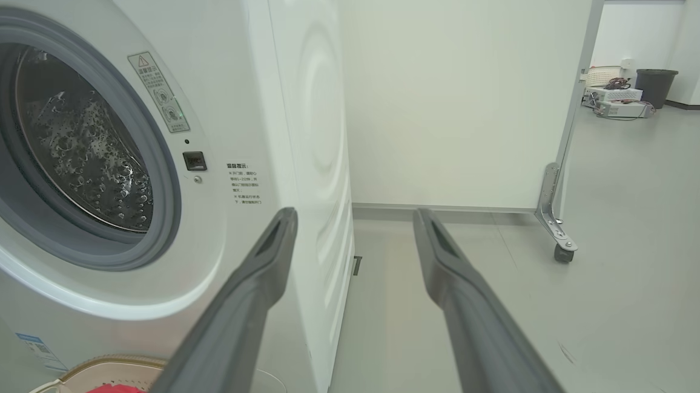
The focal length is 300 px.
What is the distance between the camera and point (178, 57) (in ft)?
0.868

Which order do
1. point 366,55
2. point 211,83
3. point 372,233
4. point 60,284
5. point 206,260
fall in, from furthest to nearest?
point 372,233, point 366,55, point 60,284, point 206,260, point 211,83

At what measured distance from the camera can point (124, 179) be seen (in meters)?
0.681

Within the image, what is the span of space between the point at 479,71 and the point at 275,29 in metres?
0.715

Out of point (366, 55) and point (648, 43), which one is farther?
point (648, 43)

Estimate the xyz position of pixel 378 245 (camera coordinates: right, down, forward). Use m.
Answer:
(0.091, 0.164, 0.984)

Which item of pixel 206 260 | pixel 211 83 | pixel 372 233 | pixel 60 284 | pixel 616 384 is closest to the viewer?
pixel 211 83

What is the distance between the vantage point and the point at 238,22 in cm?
24.9

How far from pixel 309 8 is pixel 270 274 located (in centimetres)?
43.6

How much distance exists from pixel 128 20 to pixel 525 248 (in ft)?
3.467

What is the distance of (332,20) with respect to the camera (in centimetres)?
55.6

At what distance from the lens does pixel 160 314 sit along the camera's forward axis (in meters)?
0.424

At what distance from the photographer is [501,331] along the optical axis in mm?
71

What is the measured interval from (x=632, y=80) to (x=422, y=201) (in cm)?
340.4

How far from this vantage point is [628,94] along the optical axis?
2762 mm

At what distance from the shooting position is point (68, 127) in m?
0.603

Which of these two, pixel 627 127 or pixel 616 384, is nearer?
pixel 616 384

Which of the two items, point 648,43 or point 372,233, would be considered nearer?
point 372,233

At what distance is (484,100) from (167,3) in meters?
0.831

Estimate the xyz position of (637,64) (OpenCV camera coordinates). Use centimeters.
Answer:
(289.6, -133.0, 299.0)

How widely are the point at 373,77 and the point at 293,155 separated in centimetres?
61.6

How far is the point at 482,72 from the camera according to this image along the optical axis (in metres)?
0.843

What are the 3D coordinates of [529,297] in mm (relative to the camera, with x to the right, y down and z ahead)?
(460, 261, 754)
